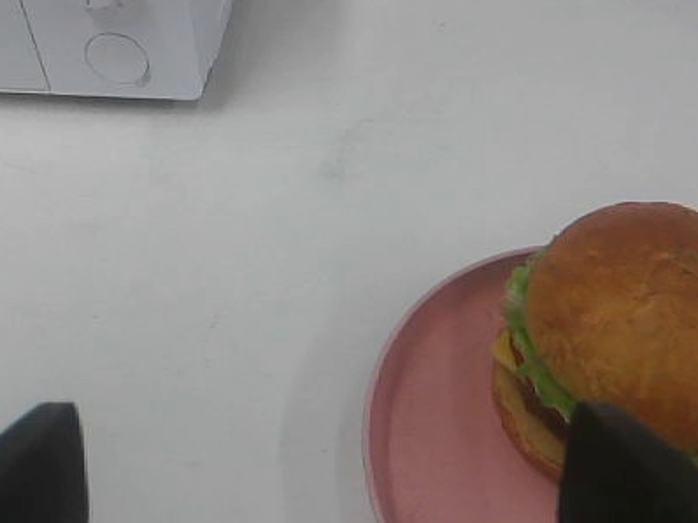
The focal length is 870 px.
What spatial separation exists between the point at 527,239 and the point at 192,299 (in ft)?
0.587

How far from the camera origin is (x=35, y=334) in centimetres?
42.8

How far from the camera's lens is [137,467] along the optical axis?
38.2 cm

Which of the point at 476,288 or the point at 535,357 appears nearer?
the point at 535,357

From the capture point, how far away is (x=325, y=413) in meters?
0.399

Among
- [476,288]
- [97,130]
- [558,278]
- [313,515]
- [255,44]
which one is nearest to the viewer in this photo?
[558,278]

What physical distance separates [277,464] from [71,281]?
0.152m

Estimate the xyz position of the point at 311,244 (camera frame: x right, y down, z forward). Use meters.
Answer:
(-0.020, -0.009, 0.467)

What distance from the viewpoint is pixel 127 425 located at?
39.6 centimetres

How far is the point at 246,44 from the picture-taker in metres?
0.583

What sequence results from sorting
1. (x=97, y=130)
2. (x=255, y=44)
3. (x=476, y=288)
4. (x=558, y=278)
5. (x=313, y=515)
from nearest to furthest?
(x=558, y=278) < (x=313, y=515) < (x=476, y=288) < (x=97, y=130) < (x=255, y=44)

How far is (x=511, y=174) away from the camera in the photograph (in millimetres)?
502

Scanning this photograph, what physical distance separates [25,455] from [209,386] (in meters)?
0.313

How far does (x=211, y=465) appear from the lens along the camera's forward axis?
0.383m

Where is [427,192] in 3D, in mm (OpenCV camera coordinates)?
(44, -39, 492)

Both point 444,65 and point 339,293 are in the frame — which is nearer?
point 339,293

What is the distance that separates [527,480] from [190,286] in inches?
7.45

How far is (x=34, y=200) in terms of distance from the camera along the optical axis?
1.601ft

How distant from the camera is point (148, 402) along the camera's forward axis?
403 millimetres

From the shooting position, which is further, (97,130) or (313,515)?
(97,130)

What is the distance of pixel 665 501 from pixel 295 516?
290 millimetres

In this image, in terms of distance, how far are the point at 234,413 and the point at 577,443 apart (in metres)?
0.298

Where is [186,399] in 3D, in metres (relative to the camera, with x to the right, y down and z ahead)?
(-0.075, 0.064, 0.405)
